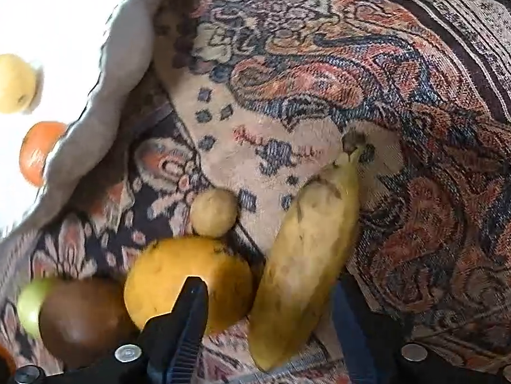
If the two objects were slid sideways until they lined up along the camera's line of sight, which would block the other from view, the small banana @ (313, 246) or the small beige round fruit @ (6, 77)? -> the small banana
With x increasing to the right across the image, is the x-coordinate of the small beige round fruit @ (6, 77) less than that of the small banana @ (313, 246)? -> yes
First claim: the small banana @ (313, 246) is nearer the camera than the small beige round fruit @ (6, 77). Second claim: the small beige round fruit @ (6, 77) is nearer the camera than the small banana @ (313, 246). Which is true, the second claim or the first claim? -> the first claim
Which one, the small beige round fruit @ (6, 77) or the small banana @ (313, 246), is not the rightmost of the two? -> the small beige round fruit
